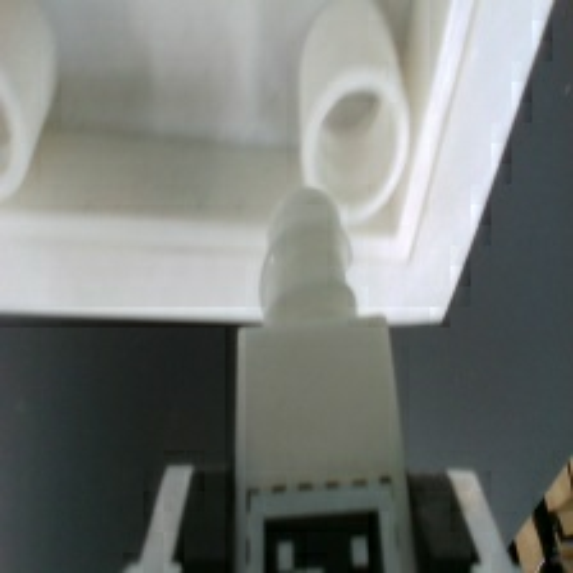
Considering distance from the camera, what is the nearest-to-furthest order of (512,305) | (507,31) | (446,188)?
(507,31), (446,188), (512,305)

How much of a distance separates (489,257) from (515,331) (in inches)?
1.61

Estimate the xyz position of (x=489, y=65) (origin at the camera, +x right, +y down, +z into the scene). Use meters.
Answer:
(0.057, -0.035, 0.116)

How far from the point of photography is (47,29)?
13.1 cm

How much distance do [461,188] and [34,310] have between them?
0.499ft

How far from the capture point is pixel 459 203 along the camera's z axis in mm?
137

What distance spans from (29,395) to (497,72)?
0.758ft

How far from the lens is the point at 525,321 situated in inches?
8.27

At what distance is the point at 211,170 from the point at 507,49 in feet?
0.317

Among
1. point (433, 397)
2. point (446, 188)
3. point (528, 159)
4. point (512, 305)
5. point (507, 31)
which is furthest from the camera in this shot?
point (433, 397)

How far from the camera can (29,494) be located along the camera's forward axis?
258 mm

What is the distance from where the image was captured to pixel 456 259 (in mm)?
148

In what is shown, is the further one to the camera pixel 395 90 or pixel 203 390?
pixel 203 390

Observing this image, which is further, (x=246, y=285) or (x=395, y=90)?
(x=246, y=285)

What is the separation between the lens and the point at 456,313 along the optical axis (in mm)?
204

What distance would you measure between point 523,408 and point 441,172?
15.9cm

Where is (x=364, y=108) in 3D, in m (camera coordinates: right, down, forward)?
(0.026, -0.035, 0.143)

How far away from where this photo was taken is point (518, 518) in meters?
0.312

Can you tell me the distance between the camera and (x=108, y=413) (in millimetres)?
226

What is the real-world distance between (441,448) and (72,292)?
0.217 m

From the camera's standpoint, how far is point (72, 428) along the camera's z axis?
9.04 inches

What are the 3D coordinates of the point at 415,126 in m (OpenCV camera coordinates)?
(0.040, -0.028, 0.129)
